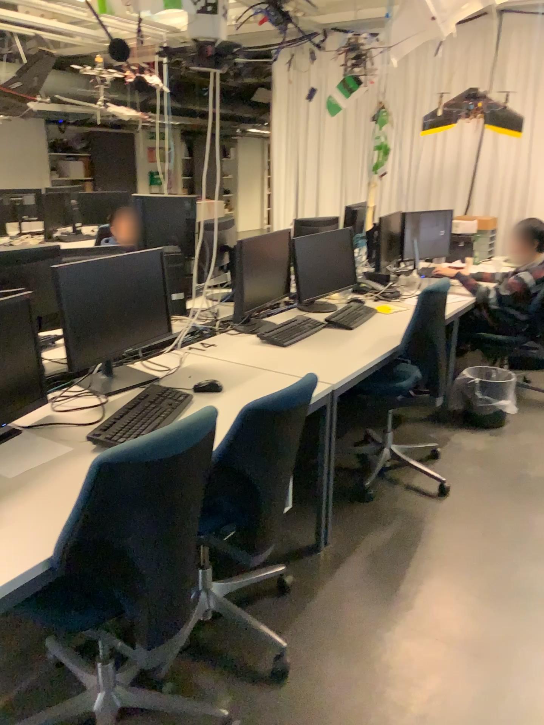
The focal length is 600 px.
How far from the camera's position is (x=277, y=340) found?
9.30ft

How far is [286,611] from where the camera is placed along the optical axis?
216 centimetres

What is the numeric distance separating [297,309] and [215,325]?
0.55 meters

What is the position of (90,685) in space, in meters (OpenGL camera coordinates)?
(-0.51, -0.93, -1.69)

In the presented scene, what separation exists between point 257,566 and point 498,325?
2.54 meters

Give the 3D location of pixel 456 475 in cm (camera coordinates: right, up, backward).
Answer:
(96, -63, -313)

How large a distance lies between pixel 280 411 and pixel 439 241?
137 inches

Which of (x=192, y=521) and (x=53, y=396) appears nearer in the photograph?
(x=192, y=521)

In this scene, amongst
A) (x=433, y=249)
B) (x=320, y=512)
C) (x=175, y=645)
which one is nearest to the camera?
(x=175, y=645)

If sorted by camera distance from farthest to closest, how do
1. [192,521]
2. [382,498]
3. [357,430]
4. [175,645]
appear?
[357,430] → [382,498] → [175,645] → [192,521]

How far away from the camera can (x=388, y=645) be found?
200cm

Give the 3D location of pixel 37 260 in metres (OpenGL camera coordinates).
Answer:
(-0.92, 0.37, -2.36)

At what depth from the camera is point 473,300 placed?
13.4 ft

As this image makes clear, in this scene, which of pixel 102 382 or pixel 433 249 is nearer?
pixel 102 382

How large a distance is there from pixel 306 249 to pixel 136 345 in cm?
135

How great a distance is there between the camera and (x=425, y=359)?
111 inches

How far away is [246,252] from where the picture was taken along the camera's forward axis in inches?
114

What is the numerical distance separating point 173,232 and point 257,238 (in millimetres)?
540

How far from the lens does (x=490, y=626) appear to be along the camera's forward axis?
209cm

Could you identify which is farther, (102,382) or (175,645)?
(102,382)

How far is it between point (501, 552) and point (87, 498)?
1931 mm

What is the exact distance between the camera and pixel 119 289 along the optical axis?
7.30 feet

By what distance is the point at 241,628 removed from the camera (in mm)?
2037
